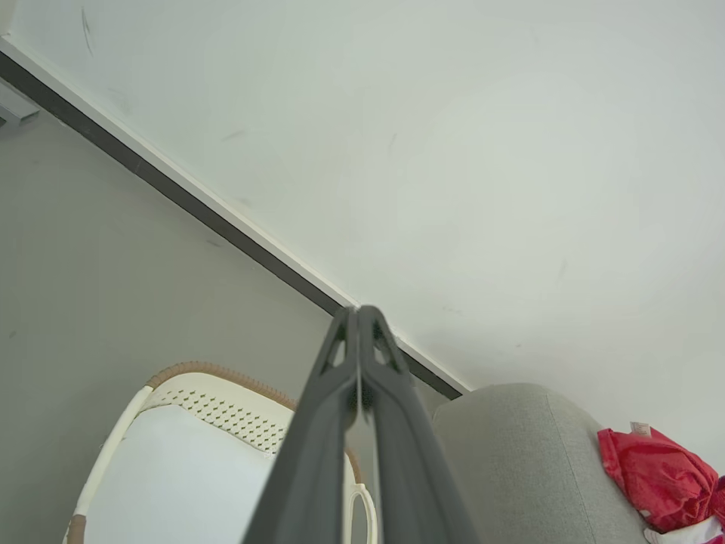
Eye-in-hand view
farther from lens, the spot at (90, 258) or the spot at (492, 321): the spot at (492, 321)
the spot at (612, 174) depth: 25 inches
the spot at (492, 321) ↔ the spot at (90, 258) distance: 31 inches
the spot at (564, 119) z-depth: 23 inches
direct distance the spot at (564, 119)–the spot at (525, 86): 3 inches
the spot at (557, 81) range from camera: 22 inches
